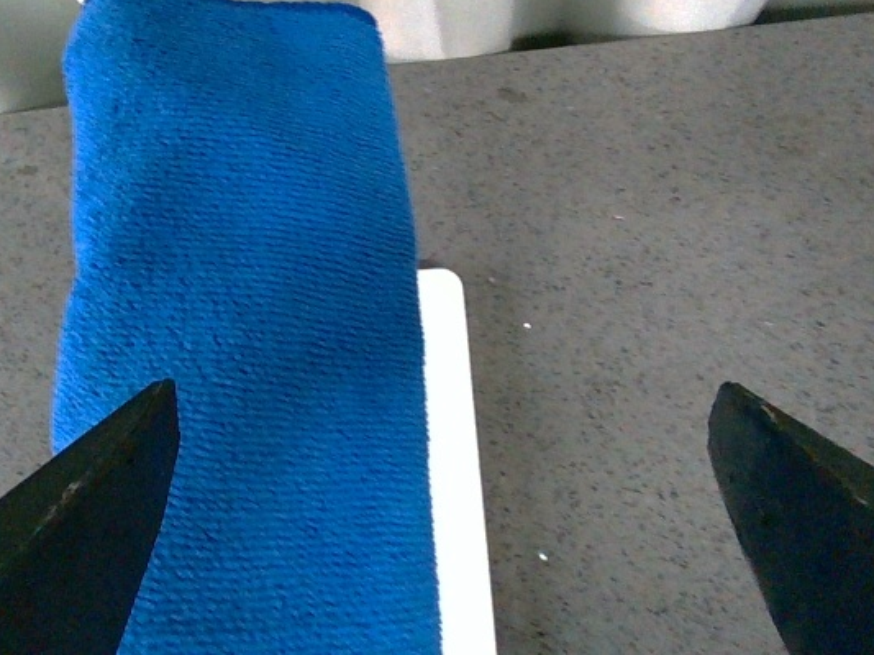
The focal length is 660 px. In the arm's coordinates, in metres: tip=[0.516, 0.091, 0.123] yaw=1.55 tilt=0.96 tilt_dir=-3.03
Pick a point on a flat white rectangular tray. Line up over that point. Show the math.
Flat white rectangular tray: at (450, 444)
Where the gripper would land: (474, 512)
Gap right in the image ≈ -0.010 m
Gap up in the image ≈ 0.029 m
Image right, in the arm's axes = (cos(yaw), sin(yaw)) = (cos(1.55), sin(1.55)) = (0.021, 1.000)
Image up, in the arm's axes = (-sin(yaw), cos(yaw)) = (-1.000, 0.021)
Move = gap right × image right + gap up × image up = -0.010 × (0.021, 1.000) + 0.029 × (-1.000, 0.021) = (-0.029, -0.009) m
Goal = tip + move = (0.516, 0.091) + (-0.029, -0.009) = (0.487, 0.082) m
Distance to move = √((-0.029)² + (-0.009)²) = 0.030 m
Lined up before moving (within 0.02 m)? 0.030 ≥ 0.02, so no
